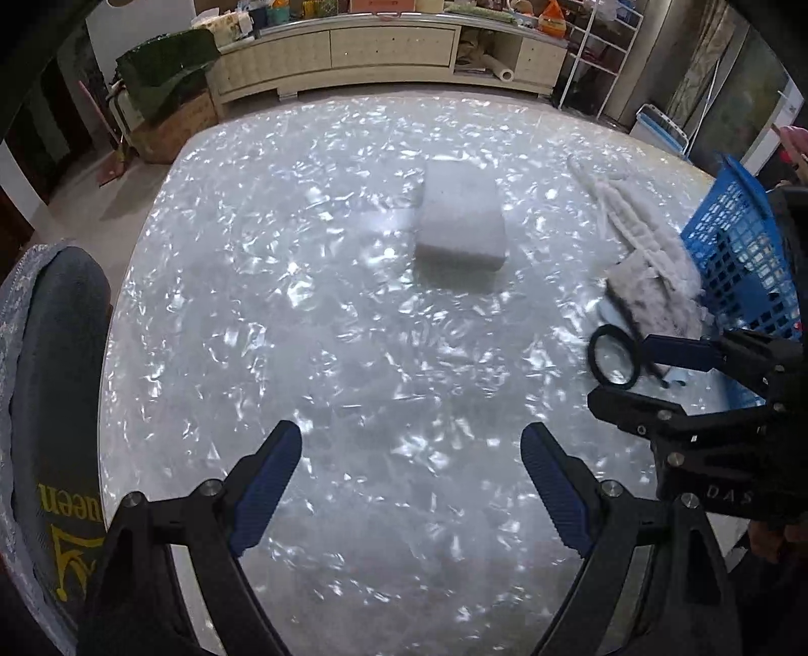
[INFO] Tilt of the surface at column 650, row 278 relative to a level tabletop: 4°
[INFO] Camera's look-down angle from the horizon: 66°
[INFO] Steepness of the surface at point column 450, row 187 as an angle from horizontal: 2°
